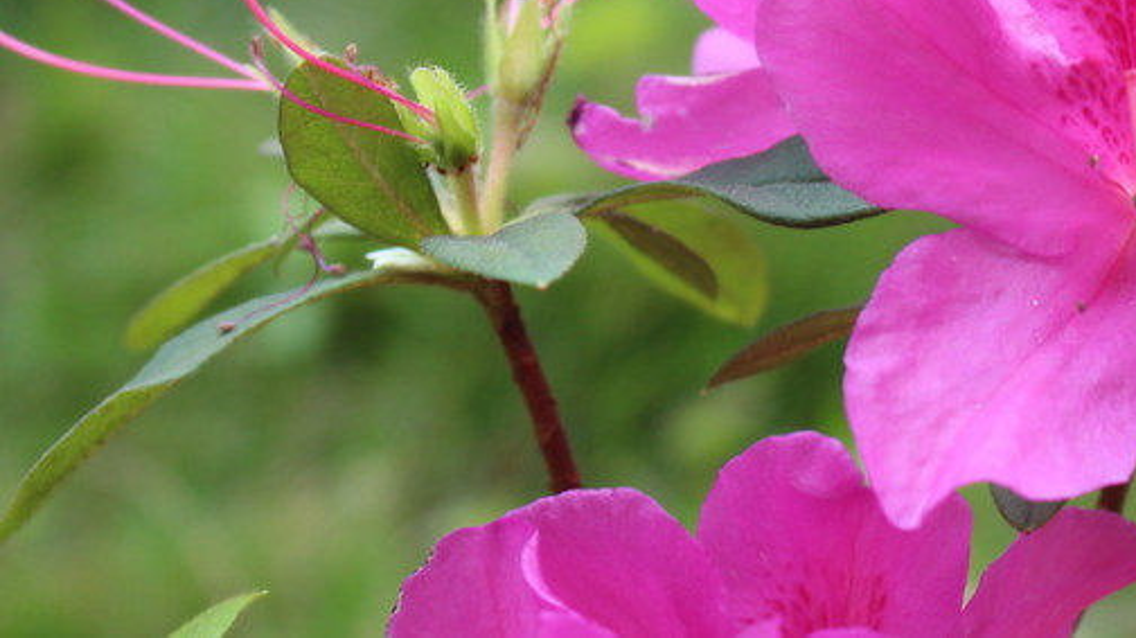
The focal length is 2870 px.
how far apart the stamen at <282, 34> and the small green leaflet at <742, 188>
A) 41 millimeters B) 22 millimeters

A

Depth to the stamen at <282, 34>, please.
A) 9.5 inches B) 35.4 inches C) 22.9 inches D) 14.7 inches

A

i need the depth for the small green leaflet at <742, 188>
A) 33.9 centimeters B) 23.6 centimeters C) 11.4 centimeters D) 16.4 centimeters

B

